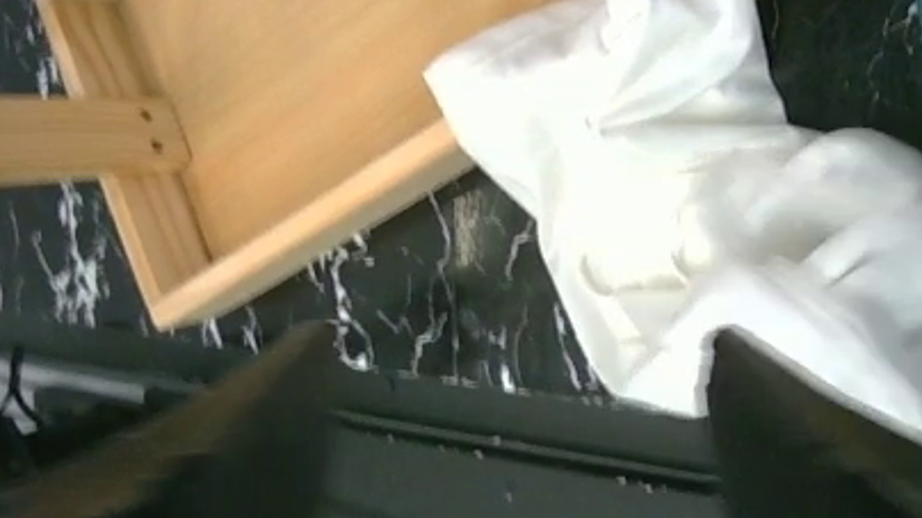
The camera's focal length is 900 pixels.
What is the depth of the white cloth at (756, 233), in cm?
39.5
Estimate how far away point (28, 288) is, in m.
0.703
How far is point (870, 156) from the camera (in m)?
0.334
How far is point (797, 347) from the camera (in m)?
0.320
